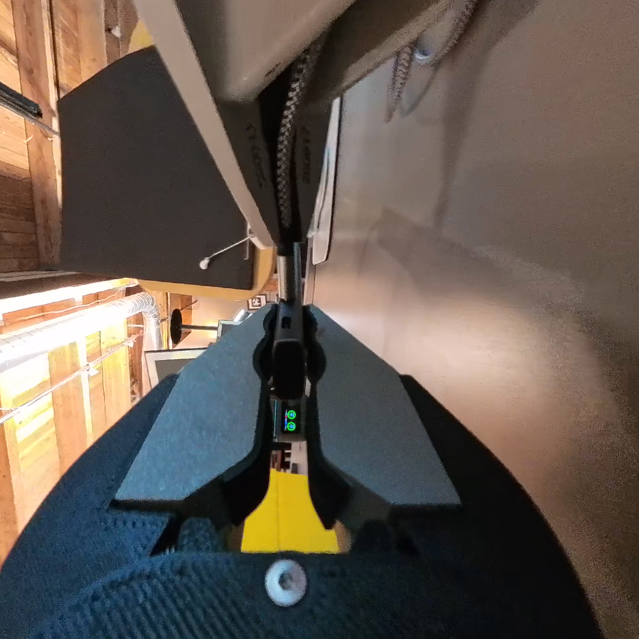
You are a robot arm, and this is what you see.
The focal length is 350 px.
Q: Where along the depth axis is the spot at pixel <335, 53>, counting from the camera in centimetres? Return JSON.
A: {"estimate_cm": 9.8}
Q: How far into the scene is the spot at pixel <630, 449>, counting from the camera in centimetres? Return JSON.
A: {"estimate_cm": 7.0}
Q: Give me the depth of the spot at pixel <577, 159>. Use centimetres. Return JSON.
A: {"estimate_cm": 8.9}
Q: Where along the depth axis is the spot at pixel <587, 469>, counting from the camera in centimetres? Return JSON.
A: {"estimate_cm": 7.8}
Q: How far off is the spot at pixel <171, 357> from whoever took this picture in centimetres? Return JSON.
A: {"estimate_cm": 86.3}
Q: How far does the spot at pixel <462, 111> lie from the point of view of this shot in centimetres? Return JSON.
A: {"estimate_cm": 14.4}
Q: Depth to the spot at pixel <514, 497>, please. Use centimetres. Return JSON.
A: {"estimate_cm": 6.6}
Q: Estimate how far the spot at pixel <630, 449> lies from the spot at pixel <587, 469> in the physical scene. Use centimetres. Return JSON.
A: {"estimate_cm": 1.1}
